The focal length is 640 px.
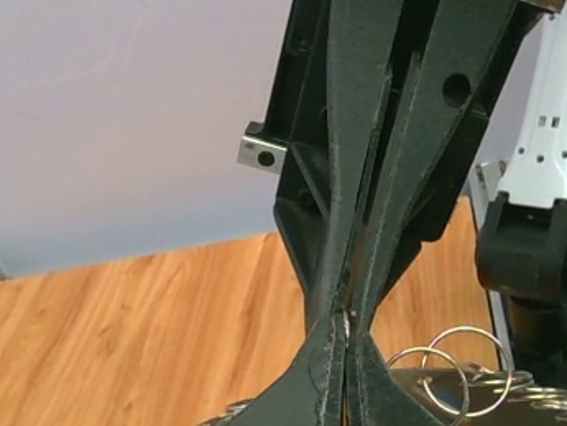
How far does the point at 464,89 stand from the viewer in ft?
0.579

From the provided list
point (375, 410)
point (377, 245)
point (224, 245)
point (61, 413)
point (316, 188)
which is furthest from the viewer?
point (224, 245)

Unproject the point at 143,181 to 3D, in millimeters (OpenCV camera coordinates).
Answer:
(-187, -41, 893)

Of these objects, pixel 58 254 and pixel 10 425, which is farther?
pixel 58 254

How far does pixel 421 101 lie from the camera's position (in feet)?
0.569

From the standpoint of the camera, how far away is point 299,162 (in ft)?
0.682

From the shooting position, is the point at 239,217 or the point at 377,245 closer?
the point at 377,245

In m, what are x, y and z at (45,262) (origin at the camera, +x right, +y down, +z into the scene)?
(-0.355, 0.075, 0.995)

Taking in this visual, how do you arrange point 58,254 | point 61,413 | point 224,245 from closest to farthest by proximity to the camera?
point 61,413, point 224,245, point 58,254

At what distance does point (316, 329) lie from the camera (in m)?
0.134

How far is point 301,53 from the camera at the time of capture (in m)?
0.204

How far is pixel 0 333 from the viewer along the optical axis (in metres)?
0.833

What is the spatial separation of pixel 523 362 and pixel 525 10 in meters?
0.410

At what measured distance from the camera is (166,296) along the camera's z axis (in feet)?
2.589

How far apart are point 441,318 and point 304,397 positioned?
1.802ft

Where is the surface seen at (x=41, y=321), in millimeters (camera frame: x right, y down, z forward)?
(-301, 137, 826)

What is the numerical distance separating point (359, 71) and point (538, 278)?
337 millimetres

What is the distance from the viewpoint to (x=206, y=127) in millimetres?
835

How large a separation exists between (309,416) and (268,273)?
679mm

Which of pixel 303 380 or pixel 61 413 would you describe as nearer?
pixel 303 380

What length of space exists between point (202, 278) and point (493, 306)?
0.357 m

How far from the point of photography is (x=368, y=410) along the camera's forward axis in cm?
9.0

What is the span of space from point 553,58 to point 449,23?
35.7cm
